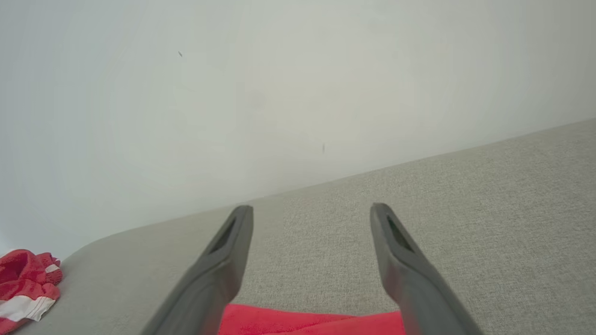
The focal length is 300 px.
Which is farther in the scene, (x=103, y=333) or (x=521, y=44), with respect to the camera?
(x=521, y=44)

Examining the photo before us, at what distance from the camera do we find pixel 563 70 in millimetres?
430

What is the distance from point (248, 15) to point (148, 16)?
0.18 meters

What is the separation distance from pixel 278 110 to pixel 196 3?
21.2 cm

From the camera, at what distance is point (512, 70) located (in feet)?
1.47

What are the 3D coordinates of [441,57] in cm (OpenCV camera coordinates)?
(22.7, -17.4, 46.8)

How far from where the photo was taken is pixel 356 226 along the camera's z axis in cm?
29.6

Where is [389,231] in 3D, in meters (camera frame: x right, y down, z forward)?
(0.030, 0.020, 0.092)

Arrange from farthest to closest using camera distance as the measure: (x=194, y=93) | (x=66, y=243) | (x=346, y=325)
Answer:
(x=66, y=243)
(x=194, y=93)
(x=346, y=325)

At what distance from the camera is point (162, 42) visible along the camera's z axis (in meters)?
0.57

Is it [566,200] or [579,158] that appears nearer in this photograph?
[566,200]

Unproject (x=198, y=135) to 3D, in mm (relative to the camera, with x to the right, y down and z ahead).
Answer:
(-203, -64, 629)

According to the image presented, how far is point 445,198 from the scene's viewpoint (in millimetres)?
283

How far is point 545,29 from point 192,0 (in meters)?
0.55

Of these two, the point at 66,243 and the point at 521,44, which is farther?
the point at 66,243

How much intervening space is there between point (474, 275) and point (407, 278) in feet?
0.53

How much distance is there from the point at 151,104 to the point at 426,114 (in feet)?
1.73

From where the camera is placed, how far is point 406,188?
1.088ft

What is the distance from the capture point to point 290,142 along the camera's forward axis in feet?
1.93

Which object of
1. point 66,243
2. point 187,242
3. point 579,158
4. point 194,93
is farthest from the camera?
point 66,243

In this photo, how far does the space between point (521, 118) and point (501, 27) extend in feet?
0.49

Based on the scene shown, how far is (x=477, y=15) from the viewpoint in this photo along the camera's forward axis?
1.424 ft

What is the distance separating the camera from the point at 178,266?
36.0 centimetres
